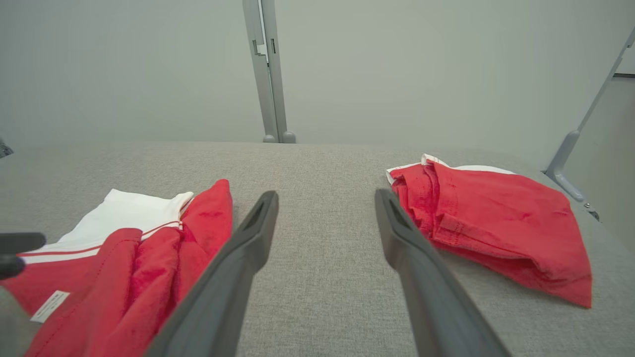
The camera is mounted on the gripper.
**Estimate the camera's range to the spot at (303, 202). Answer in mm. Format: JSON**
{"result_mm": 297}

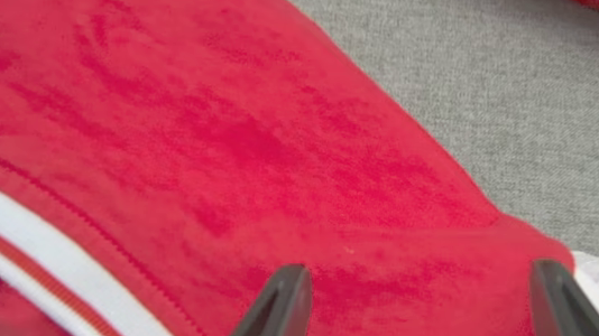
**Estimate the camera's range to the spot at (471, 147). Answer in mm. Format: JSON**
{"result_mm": 165}

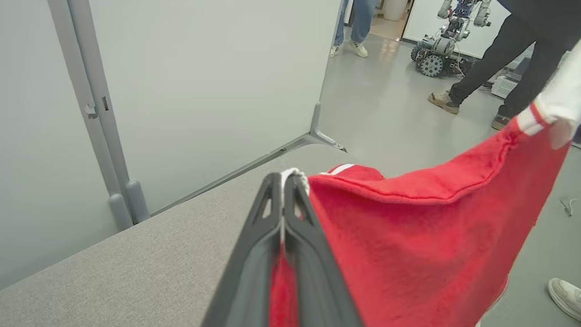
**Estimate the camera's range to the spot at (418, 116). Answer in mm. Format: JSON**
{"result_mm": 2062}

